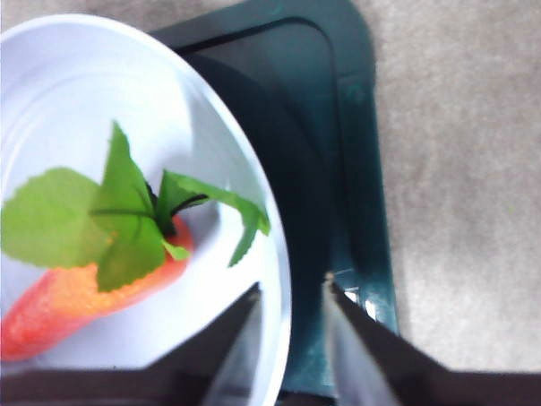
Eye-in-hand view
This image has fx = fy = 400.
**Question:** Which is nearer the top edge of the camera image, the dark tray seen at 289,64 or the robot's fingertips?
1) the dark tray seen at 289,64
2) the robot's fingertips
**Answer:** 1

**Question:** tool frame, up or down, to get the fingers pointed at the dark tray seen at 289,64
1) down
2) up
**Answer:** 2

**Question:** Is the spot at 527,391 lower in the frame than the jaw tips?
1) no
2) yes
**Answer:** 2

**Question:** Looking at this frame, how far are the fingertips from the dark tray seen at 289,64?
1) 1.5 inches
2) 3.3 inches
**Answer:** 2

